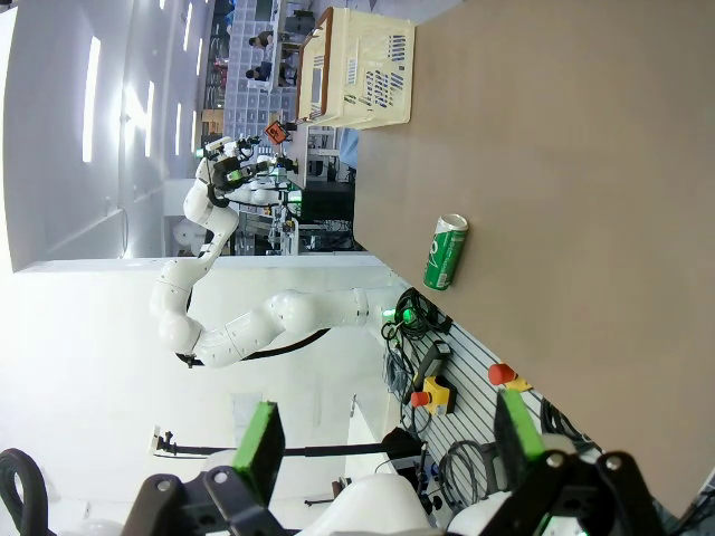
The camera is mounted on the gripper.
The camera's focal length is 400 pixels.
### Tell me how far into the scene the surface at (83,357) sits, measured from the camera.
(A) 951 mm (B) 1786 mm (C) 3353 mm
B

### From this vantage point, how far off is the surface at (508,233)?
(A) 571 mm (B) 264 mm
A

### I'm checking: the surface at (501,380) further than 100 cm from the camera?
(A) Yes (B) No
B

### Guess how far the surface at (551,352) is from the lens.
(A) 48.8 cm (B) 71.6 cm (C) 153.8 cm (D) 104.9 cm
A

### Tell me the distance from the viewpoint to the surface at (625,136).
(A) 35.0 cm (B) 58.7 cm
A

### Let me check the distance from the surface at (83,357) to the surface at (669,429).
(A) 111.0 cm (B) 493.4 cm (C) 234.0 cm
C

